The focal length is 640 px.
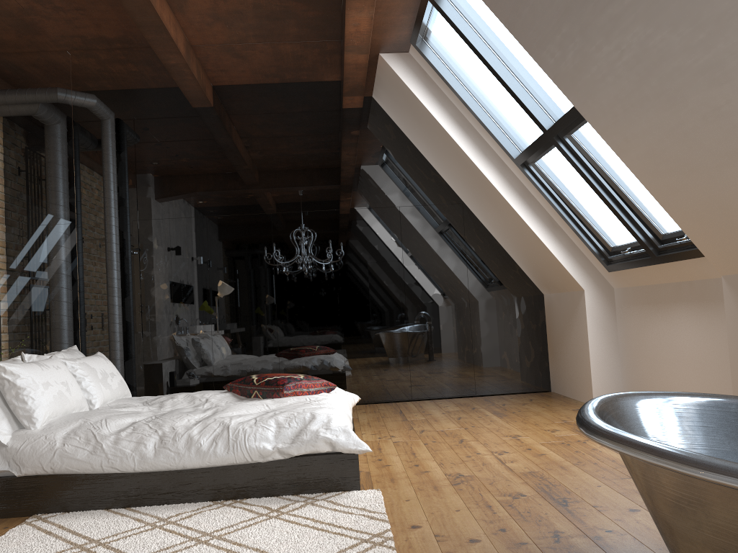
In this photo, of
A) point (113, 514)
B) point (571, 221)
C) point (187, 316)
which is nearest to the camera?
point (113, 514)

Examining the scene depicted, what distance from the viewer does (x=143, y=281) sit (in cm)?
645

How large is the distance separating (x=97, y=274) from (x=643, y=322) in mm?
5110

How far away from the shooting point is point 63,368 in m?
3.87

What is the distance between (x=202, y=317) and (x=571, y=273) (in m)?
3.59

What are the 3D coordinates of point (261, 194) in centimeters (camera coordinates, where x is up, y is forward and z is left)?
(84, 657, 110)

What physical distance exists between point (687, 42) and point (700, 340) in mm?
2398

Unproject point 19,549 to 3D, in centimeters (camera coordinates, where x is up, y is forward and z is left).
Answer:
(-115, 269, 147)

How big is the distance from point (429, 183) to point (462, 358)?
185cm

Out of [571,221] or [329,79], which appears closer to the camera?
[571,221]

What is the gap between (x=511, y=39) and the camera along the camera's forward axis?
13.8 ft

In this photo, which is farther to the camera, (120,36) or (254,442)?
(120,36)

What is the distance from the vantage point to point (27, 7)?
4813 millimetres

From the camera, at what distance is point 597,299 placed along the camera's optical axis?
5.56 meters

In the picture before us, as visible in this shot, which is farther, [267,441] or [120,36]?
[120,36]

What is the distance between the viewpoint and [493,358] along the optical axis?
658 centimetres

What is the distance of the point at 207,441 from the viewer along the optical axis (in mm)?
3270

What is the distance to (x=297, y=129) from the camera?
663 cm

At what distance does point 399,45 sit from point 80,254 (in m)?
3.75

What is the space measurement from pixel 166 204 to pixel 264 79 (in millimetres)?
1625

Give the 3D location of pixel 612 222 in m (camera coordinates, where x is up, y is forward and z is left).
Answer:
(0.42, 4.90, -1.87)

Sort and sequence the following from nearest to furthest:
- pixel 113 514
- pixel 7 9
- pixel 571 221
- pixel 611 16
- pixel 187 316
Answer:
pixel 611 16, pixel 113 514, pixel 7 9, pixel 571 221, pixel 187 316

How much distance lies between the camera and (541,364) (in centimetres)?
660
